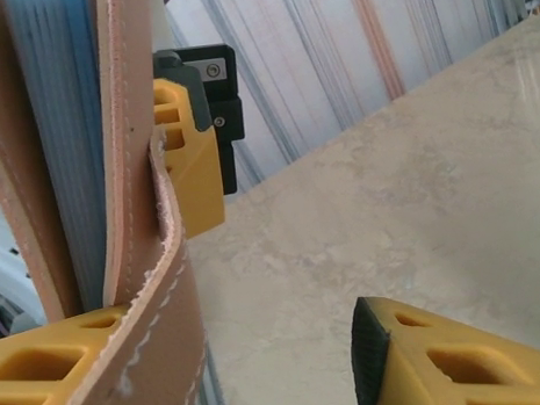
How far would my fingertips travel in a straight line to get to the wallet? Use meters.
It's 0.032 meters.

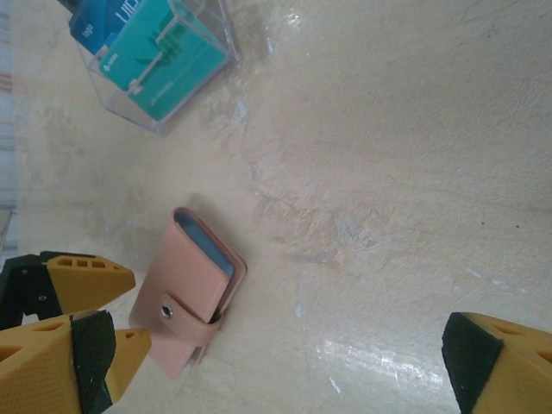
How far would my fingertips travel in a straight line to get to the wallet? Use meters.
It's 0.140 meters.

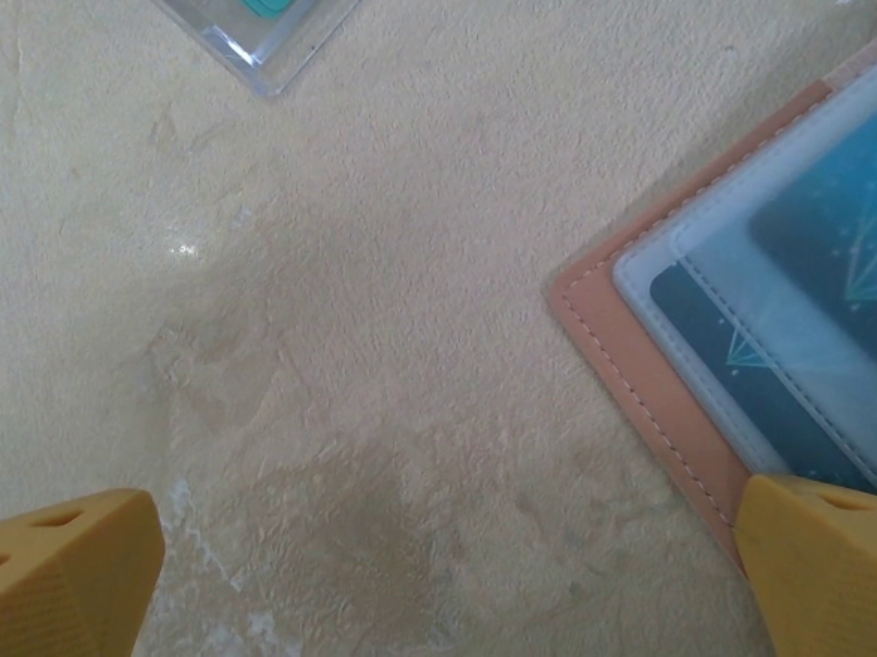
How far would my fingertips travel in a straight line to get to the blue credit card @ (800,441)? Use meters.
It's 0.057 meters.

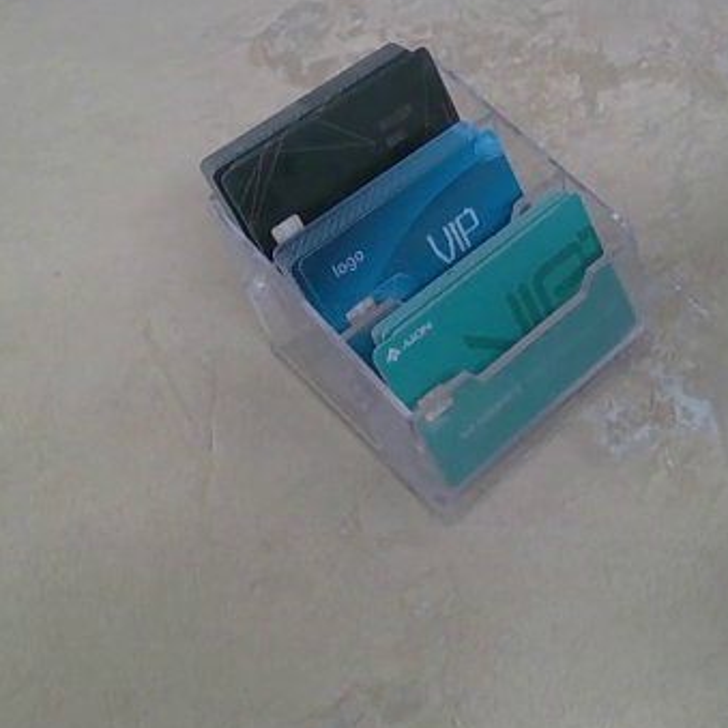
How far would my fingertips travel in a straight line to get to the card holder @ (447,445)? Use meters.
It's 0.175 meters.

